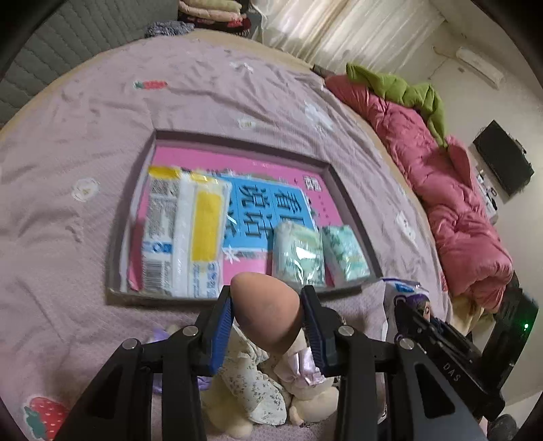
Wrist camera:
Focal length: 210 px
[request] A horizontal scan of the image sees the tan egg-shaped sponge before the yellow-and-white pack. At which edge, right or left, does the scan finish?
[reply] left
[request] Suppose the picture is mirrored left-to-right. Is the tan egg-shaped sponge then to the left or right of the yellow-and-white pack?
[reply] left
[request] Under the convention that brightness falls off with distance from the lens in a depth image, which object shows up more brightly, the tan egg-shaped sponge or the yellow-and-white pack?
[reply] the tan egg-shaped sponge
